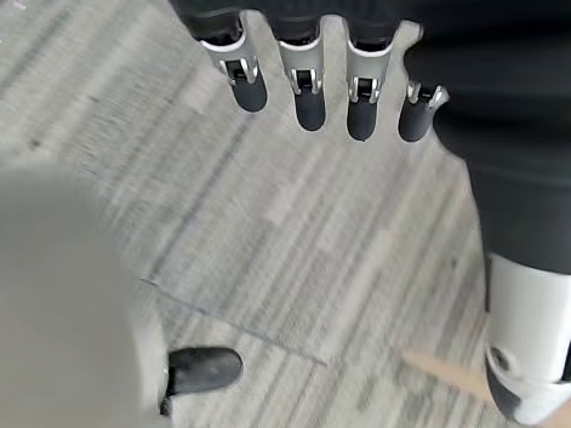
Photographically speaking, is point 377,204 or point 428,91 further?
point 377,204

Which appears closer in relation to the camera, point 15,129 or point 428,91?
point 428,91

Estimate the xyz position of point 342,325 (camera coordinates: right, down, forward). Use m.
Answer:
(0.100, 0.194, 0.646)

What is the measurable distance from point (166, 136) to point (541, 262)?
591 mm

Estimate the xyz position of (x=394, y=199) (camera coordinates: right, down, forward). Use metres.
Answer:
(0.208, -0.029, 0.700)

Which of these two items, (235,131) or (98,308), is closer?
(98,308)

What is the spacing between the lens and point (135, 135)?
0.583 m

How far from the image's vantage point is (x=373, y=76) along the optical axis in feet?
0.528

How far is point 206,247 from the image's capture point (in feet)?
1.954

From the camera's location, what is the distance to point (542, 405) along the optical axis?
7.6 cm

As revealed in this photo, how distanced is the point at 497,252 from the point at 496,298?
0.012 m

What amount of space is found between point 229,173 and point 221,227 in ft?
0.279

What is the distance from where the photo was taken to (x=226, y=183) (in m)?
0.612

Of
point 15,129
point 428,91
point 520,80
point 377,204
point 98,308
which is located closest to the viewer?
point 520,80

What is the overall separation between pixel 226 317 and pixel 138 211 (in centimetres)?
19.9

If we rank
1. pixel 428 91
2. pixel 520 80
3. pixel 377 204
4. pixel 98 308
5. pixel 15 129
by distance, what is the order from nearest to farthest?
1. pixel 520 80
2. pixel 428 91
3. pixel 98 308
4. pixel 15 129
5. pixel 377 204

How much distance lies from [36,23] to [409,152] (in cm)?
60.1

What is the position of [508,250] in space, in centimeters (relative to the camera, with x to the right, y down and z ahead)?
(3.9, 0.6, 6.2)

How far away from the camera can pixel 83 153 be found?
0.564 metres

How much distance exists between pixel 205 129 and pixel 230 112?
0.050 metres

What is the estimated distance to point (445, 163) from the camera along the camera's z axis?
743 millimetres

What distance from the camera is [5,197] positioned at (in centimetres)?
17.7

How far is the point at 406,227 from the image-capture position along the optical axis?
70.2cm
